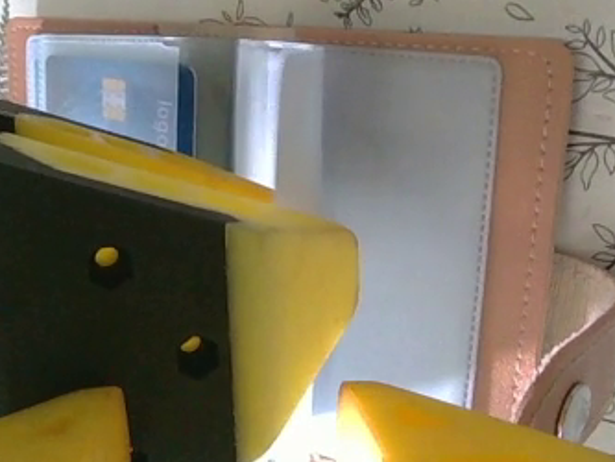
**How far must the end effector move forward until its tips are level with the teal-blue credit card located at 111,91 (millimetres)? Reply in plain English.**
Close to 109 mm.

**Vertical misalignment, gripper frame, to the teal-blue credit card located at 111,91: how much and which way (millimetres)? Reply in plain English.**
Offset is 4 mm up.

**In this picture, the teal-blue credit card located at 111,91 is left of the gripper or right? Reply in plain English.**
I'm going with left.

